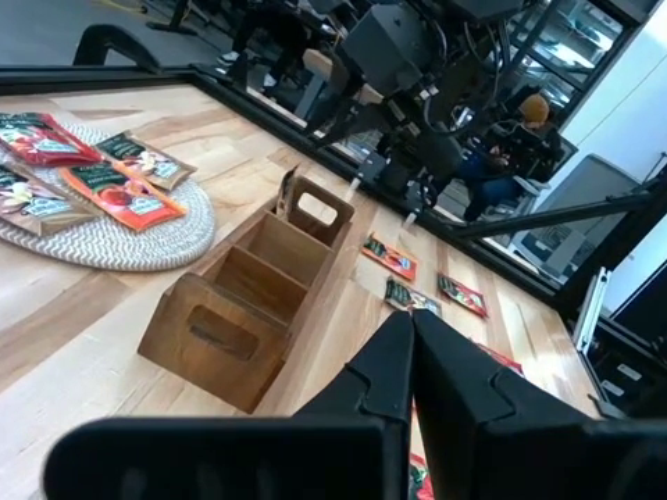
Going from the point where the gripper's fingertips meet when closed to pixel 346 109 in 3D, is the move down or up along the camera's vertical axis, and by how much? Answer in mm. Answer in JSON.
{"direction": "up", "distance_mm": 140}

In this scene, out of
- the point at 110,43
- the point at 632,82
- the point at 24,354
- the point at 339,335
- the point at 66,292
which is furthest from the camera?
the point at 632,82

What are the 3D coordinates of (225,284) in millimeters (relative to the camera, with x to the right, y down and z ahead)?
(-76, 25, 331)

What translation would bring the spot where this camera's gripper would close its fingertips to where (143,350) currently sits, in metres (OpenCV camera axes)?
(-0.132, 0.040, 0.168)

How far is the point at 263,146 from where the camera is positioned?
0.682 metres

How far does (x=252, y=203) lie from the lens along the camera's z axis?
50.9cm

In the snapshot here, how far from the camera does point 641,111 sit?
320.5 centimetres

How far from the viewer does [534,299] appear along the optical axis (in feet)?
2.449

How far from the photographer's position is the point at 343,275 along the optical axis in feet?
1.576

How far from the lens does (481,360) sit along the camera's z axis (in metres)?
0.075

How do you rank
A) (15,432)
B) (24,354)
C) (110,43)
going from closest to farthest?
(15,432), (24,354), (110,43)

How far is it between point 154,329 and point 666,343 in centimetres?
89.3

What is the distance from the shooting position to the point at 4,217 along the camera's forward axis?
0.293 meters

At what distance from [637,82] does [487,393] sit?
4.051 meters

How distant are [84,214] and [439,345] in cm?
32.4

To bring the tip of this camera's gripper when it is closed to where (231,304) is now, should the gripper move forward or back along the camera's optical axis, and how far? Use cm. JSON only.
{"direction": "forward", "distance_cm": 14.2}

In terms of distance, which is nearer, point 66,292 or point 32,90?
point 66,292

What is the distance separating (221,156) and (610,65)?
367.4 cm

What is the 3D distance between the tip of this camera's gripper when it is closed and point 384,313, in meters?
0.353

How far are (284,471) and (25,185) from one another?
36.4 centimetres

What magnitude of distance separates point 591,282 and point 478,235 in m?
0.206

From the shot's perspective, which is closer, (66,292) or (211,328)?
(211,328)

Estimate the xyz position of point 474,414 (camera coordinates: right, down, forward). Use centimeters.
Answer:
(1.9, 2.2, 5.9)

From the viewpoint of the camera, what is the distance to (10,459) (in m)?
0.204

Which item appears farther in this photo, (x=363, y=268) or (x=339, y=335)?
(x=363, y=268)

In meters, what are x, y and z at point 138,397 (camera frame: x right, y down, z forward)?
(-0.106, 0.081, 0.254)

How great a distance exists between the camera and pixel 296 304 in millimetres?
330
